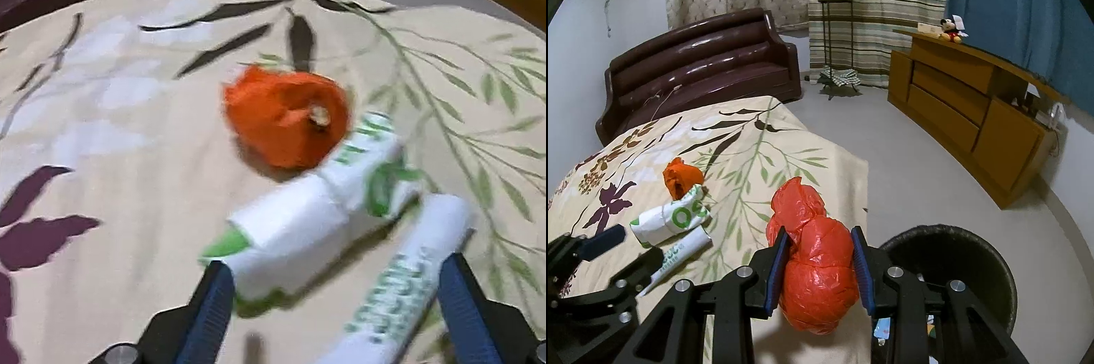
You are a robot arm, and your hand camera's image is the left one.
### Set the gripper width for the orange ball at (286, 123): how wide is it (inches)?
Around 2.1in, I'd say.

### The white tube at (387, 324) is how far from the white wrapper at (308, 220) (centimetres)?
Roughly 4.2cm in a straight line.

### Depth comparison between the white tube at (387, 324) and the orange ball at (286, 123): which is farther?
I think the orange ball.

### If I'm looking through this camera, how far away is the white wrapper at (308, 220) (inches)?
5.5in or so.

